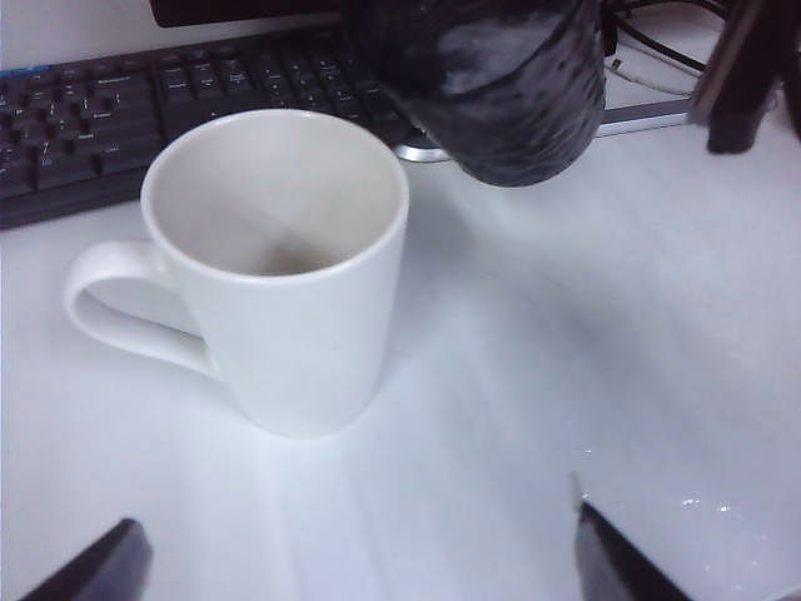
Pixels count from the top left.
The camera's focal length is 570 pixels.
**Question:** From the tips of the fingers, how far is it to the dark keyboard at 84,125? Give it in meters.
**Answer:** 0.344

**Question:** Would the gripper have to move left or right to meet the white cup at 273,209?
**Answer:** left

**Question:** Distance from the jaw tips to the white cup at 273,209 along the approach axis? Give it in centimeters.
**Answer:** 16.0

